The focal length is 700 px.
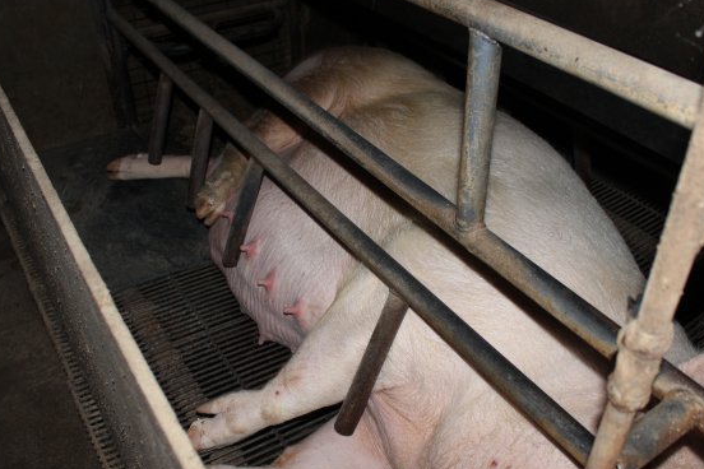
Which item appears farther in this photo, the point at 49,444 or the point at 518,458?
the point at 49,444

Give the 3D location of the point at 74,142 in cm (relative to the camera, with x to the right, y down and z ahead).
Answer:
(-127, -42, 326)

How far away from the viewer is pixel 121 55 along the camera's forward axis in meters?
3.09

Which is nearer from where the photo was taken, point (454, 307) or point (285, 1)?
point (454, 307)

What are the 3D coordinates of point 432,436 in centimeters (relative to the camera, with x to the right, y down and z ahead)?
(19, 48, 164)

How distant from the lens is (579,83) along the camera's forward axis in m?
2.25

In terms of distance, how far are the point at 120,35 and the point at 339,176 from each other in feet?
4.94

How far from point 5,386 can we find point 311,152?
1.48 metres

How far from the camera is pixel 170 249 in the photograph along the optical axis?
272cm

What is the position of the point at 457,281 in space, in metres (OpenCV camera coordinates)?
(0.25, 0.11, 1.67)

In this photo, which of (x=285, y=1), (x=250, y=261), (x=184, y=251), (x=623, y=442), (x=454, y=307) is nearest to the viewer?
(x=623, y=442)

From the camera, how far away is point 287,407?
1817 mm

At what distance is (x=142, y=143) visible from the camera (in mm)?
3243

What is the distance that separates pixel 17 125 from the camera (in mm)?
1722

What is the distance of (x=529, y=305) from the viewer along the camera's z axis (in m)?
1.56

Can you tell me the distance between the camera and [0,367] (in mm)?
2705

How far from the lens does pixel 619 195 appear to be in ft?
9.94

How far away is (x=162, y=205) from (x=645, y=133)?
1.86m

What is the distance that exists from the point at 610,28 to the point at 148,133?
2.06 metres

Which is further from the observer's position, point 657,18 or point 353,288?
point 657,18

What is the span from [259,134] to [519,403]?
1616mm

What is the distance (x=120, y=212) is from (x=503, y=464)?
6.42ft

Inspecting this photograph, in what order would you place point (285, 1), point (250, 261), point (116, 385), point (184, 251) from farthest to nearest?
point (285, 1), point (184, 251), point (250, 261), point (116, 385)
